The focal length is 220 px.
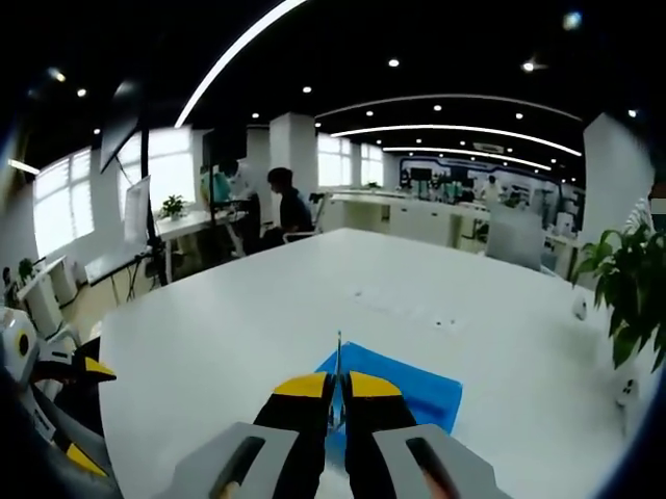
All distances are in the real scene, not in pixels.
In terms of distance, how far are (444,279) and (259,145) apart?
15.625 ft

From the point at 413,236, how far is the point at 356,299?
2.314 metres

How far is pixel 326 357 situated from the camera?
329mm

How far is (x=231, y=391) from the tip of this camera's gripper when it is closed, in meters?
0.228

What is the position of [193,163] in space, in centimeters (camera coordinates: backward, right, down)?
(-335.0, -283.6, -201.6)

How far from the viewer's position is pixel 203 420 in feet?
0.632

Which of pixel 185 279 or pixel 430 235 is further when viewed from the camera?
pixel 430 235

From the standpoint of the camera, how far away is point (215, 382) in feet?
0.852

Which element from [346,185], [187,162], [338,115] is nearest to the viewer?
[187,162]

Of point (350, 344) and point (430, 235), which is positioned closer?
point (350, 344)

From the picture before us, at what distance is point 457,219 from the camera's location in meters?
2.550

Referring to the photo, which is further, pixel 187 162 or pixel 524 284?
pixel 187 162

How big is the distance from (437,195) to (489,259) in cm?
468.5

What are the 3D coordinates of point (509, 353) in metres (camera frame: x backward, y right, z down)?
(-0.284, 0.317, 0.163)

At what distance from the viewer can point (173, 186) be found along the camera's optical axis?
10.369 ft

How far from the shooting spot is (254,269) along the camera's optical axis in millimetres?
659

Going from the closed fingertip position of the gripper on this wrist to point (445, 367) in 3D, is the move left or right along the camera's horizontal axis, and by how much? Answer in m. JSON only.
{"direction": "right", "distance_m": 0.169}

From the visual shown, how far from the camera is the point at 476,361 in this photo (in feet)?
0.946

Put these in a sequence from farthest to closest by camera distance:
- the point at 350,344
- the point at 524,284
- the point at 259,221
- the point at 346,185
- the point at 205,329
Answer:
the point at 346,185, the point at 259,221, the point at 524,284, the point at 205,329, the point at 350,344

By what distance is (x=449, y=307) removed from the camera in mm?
448

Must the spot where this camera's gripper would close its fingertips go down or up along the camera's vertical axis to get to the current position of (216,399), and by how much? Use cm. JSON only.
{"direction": "down", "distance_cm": 12.5}

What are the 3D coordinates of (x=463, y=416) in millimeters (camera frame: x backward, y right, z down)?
(-200, 166, 197)

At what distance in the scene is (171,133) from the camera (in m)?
2.749

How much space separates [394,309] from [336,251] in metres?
0.409

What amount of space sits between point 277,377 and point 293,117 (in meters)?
4.160

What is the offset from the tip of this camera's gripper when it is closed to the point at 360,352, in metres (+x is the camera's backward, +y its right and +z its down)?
(-0.149, 0.029, 0.055)

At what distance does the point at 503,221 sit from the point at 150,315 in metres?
1.791
